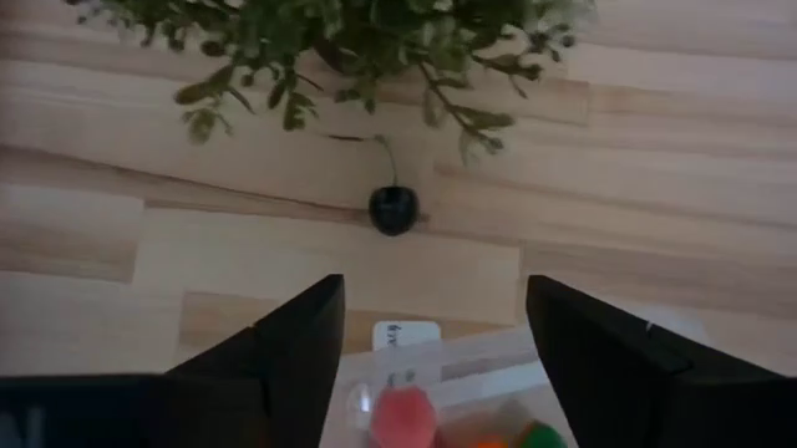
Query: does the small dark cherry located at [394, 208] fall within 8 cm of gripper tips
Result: No
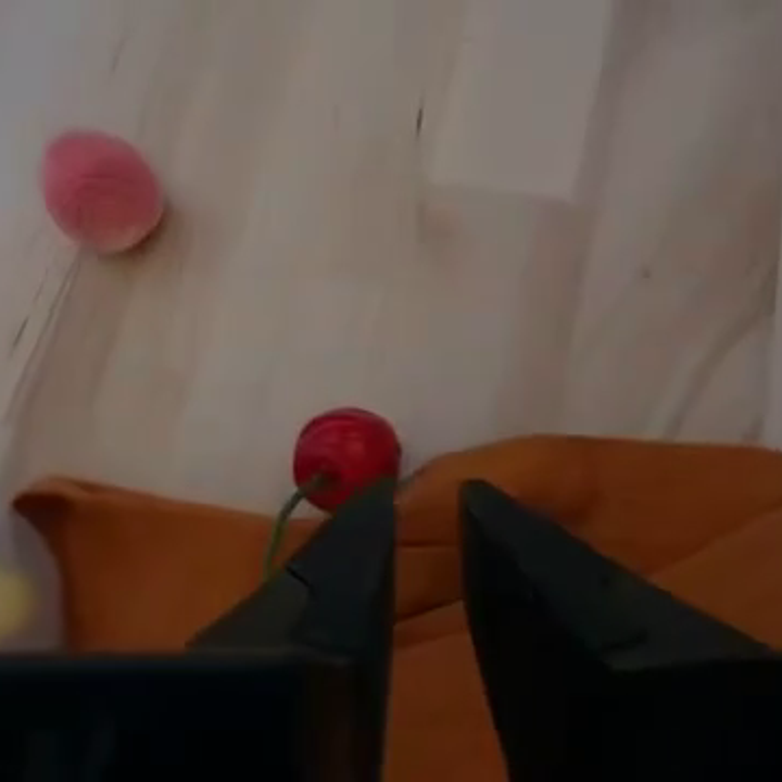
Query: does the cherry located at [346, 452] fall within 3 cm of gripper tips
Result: No
